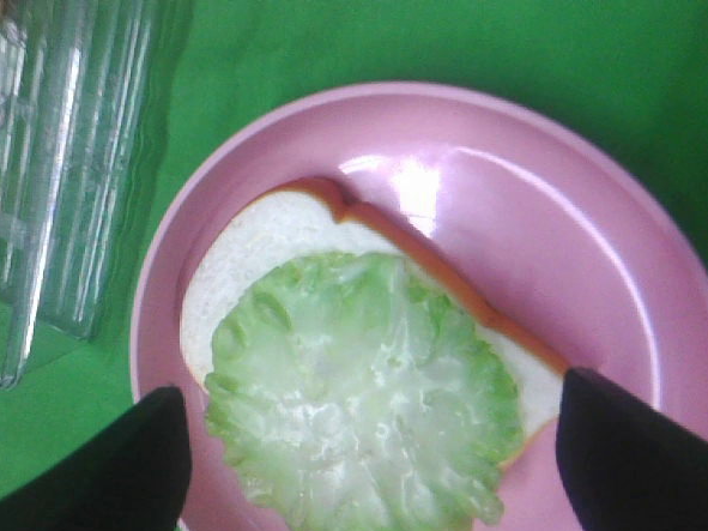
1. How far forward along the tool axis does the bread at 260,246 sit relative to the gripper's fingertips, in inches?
About 4.6in
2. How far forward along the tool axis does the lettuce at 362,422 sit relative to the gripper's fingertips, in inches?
About 3.2in
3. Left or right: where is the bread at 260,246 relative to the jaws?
Left
